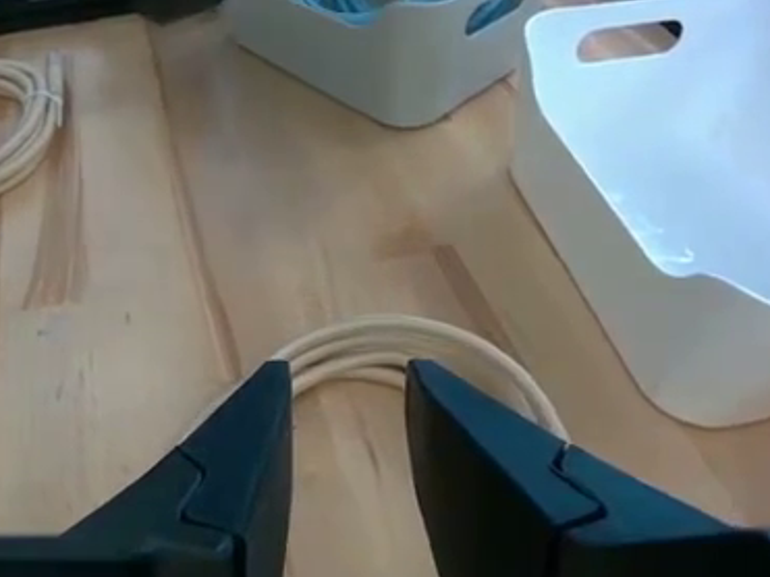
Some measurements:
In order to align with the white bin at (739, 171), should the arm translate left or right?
Easy: right.
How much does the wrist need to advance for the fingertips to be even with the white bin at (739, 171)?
10.1 inches or so.
